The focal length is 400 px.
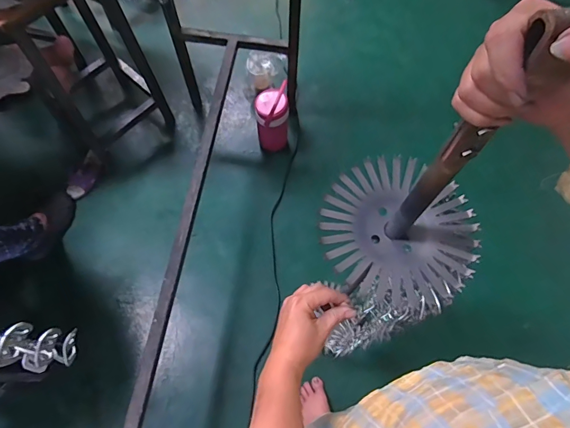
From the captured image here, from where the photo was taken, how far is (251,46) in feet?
3.922

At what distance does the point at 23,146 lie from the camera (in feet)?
5.026

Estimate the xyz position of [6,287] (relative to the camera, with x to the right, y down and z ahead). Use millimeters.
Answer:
(-825, 217, 1170)

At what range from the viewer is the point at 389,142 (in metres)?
1.526

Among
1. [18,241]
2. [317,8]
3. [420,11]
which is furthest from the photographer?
[317,8]

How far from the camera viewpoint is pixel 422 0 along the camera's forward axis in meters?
1.561

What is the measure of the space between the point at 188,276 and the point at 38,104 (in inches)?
32.18

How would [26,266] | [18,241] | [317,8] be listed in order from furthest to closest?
[317,8] → [26,266] → [18,241]

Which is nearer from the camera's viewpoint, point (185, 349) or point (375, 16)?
point (185, 349)

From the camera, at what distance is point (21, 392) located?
3.710 ft

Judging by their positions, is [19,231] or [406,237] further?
[19,231]

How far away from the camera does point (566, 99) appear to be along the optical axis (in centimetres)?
25.7

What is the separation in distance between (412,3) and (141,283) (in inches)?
57.60

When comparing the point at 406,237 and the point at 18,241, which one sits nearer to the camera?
the point at 406,237

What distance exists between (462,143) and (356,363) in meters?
0.987

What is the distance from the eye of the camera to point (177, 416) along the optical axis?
1.106 meters

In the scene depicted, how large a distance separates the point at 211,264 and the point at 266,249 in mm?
185

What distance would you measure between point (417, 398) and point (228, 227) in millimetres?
1001

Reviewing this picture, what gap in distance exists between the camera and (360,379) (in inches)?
45.33

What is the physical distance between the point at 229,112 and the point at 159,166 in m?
0.331

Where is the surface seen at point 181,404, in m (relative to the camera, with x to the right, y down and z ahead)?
(-0.293, 0.541, 1.120)

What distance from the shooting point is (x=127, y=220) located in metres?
1.342

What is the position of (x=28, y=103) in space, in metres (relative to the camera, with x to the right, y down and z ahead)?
(-0.962, -0.416, 1.483)
